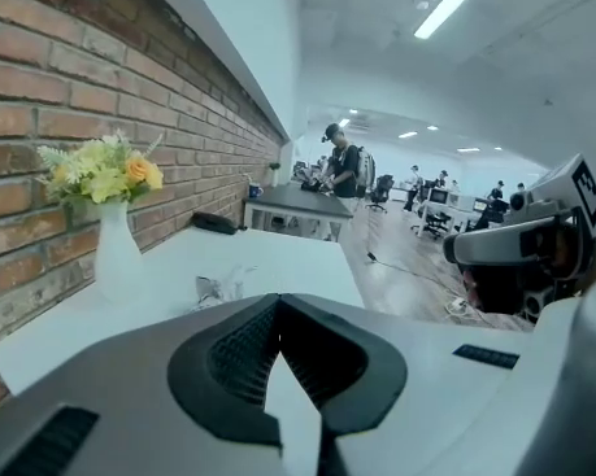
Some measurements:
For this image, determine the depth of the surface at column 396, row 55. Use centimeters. 210.5cm
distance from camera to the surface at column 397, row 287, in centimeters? 193.2cm
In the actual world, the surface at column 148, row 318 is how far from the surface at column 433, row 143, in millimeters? 5673mm
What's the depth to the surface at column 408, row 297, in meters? 1.769m
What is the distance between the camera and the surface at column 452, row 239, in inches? 5.6in
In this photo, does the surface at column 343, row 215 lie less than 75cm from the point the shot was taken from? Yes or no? no
